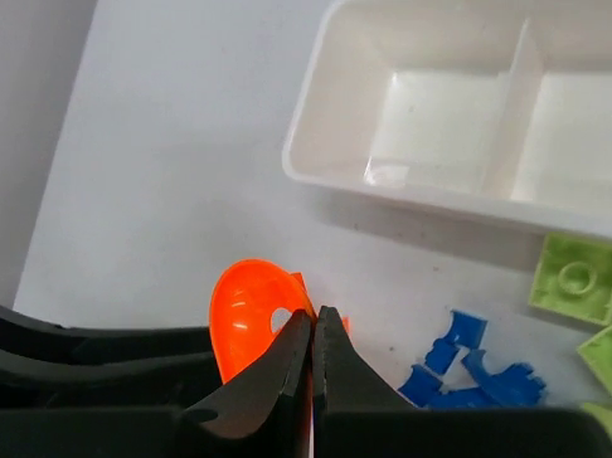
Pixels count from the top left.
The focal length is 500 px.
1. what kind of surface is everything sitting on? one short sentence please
it's all on a plain, light grey or whitish surface.
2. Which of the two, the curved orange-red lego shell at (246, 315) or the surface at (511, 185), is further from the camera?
surface at (511, 185)
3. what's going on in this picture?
a black gripper is at a curved orange piece on a pale surface, with blue and green plastic pieces and a white divided tray nearby.
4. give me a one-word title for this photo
sorting
